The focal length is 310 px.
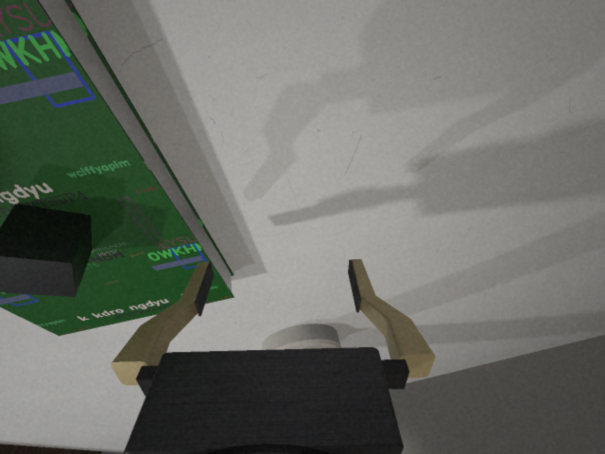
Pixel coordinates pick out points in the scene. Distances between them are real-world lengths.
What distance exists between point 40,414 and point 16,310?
1.085 ft

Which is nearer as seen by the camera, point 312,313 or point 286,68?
point 286,68

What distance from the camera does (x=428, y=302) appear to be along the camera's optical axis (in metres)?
0.337

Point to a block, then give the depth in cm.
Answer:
[43, 251], 12.6 cm

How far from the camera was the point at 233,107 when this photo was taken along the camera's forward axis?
0.455 ft

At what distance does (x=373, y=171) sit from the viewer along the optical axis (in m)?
0.181

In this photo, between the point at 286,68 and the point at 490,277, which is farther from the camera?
the point at 490,277

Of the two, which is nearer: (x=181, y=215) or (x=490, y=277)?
(x=181, y=215)

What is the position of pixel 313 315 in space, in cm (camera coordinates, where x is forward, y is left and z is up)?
(31.4, -1.1, -9.1)

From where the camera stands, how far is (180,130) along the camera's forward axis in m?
0.142

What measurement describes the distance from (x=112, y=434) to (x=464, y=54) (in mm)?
727

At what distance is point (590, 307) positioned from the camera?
1.474 feet

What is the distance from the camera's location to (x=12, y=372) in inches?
11.75

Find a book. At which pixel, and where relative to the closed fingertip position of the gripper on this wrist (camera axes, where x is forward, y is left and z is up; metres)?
[93,172], offset (-0.041, 0.076, 0.045)

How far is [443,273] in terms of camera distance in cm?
29.3

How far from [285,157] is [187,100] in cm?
5.4

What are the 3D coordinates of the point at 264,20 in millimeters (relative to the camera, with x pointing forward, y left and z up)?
(116, 14, 78)

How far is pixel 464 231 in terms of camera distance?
0.245 meters

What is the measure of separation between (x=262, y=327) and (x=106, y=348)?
5.85 inches
